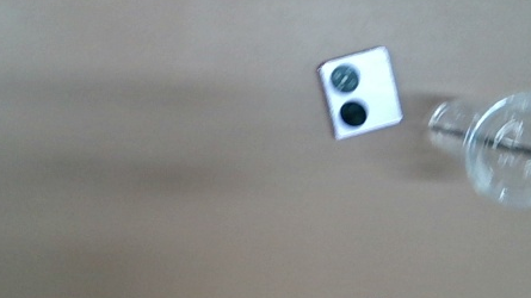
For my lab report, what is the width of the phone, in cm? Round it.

Just about 8 centimeters.

